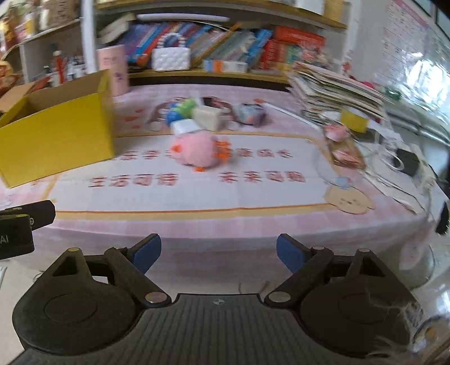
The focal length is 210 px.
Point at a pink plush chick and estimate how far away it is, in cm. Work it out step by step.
Location: (196, 148)
Edge pixels: (173, 156), (217, 147)
Apparent size = √((217 − 173)² + (156 − 147)²) = 45 px
True size ≈ 6.9 cm
Depth = focal length × true size / apparent size = 210 × 6.9 / 45 = 32.2 cm
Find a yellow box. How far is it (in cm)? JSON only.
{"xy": [60, 128], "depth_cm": 24.8}
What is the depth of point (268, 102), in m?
0.566
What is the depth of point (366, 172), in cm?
35.7
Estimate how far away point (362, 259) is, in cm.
7.1
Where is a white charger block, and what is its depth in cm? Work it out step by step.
Location: (208, 117)
Edge pixels: (192, 114), (222, 121)
Apparent size = √((222 − 192)² + (121 − 114)²) = 31 px
True size ≈ 6.2 cm
Depth = focal length × true size / apparent size = 210 × 6.2 / 31 = 42.0 cm
